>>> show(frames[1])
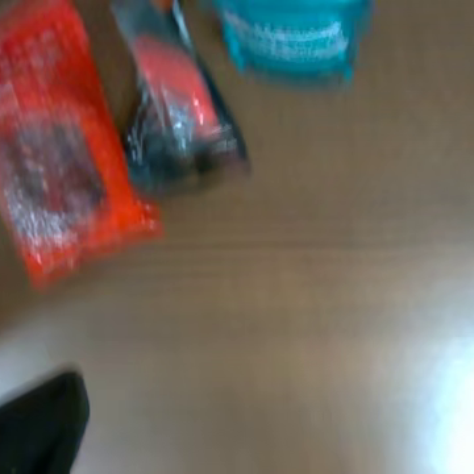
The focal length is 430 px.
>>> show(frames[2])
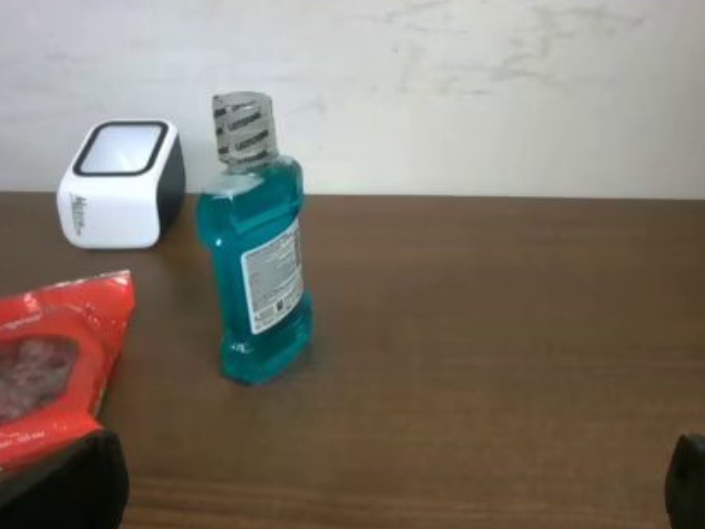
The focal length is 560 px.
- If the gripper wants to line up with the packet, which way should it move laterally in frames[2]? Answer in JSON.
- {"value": "left"}
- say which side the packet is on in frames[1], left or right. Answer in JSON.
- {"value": "left"}
